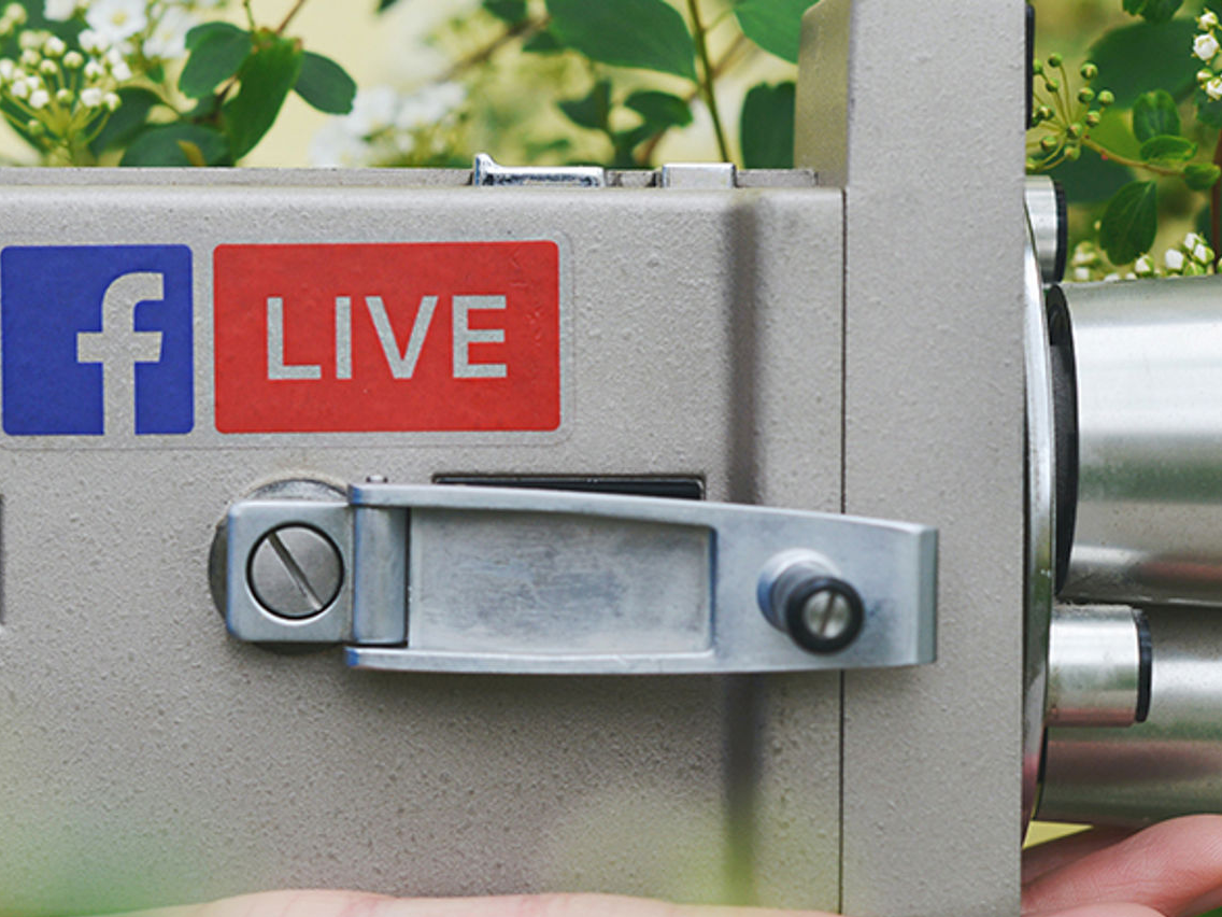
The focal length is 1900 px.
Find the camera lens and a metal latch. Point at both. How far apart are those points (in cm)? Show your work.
Camera lens: pixel (1202, 439), depth ~ 18.6 cm
Metal latch: pixel (576, 581), depth ~ 18.1 cm
Gap in the image plane ~ 6.3 cm
Depth gap = 18.6 - 18.1 = 0.5 cm
Distance = sqrt(gap in the image plane**2 + depth gap**2) = sqrt(6.3**2 + 0.5**2) = 6.3 cm
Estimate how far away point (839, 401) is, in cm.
18.2
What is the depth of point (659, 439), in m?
0.185
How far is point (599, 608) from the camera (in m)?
0.181
